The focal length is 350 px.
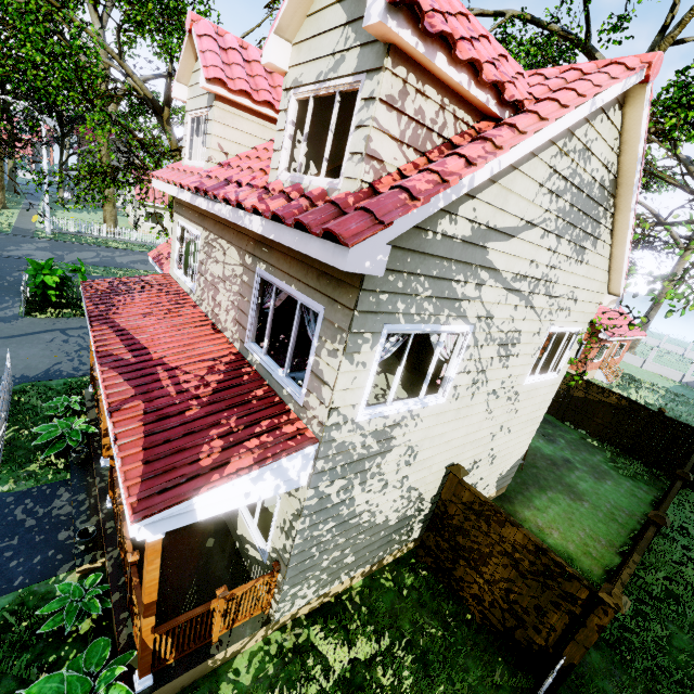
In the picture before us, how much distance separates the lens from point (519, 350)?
6914 mm

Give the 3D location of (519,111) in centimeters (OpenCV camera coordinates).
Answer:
(208, -283, 416)

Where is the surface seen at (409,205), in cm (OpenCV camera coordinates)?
(59, -135, 330)

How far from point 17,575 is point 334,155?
8.54m

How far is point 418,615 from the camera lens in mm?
6469

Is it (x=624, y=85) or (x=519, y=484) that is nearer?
(x=624, y=85)

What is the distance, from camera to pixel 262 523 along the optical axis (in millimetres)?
7172

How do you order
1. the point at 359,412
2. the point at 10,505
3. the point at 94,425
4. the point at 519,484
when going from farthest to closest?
the point at 519,484 → the point at 94,425 → the point at 10,505 → the point at 359,412

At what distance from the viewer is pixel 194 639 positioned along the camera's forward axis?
5078 mm

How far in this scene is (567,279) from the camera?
6.84 metres

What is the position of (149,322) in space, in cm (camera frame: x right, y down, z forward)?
(-399, -49, 699)

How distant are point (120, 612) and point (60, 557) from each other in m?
1.86

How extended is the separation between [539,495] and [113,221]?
38.9m

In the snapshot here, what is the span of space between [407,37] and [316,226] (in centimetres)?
186

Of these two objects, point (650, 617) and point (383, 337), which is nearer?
point (383, 337)

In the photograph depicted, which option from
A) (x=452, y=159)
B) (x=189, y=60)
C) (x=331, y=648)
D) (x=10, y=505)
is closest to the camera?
(x=452, y=159)

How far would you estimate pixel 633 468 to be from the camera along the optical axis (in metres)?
14.1

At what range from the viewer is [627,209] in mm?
6641

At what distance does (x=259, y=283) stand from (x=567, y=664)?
25.2 ft

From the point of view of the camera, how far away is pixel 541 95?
466cm

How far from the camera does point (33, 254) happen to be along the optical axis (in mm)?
21906

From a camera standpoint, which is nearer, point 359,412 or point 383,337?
point 383,337

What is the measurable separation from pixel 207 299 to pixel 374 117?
5.31 meters
